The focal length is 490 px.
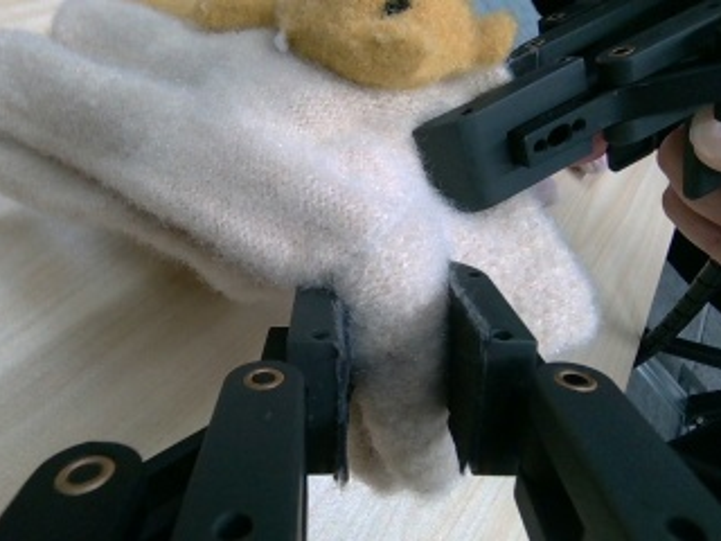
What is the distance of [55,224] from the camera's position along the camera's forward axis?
15.5cm

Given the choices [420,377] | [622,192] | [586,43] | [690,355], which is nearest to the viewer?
[420,377]

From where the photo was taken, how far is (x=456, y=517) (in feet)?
0.61

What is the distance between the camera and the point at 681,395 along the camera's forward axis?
1.41 m

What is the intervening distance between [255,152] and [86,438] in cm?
10.7

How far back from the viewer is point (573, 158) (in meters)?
0.12

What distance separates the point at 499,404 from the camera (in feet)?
0.24

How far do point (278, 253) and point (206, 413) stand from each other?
9.4 cm

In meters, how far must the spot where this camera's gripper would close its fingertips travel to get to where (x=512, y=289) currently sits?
0.03

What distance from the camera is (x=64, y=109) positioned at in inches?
3.31

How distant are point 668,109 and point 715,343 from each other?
1.87 metres

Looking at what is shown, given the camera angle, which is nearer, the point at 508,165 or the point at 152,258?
the point at 508,165

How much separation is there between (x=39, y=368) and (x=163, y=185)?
91 millimetres

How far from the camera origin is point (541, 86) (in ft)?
0.35

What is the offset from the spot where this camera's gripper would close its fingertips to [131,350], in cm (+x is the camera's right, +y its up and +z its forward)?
(-7.9, -1.8, 3.8)

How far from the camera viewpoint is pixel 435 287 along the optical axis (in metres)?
0.09

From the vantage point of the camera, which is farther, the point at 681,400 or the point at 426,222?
the point at 681,400

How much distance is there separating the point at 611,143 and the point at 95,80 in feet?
0.35

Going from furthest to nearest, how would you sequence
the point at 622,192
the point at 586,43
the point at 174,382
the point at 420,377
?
the point at 622,192, the point at 174,382, the point at 586,43, the point at 420,377

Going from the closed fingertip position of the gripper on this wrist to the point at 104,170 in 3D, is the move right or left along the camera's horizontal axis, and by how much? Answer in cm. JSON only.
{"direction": "left", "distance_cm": 5.2}

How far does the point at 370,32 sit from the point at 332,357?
77mm

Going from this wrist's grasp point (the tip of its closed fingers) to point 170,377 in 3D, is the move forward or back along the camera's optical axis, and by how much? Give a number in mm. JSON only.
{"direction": "forward", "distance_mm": 41}

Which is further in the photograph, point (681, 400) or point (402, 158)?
point (681, 400)

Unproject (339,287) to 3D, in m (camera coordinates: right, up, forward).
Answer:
(-0.004, -0.003, 0.085)

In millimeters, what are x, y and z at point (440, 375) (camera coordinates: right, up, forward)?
(14, -19, 88)

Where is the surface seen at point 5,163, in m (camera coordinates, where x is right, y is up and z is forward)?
(-0.068, 0.021, 0.091)

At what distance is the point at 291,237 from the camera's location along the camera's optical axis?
0.275ft
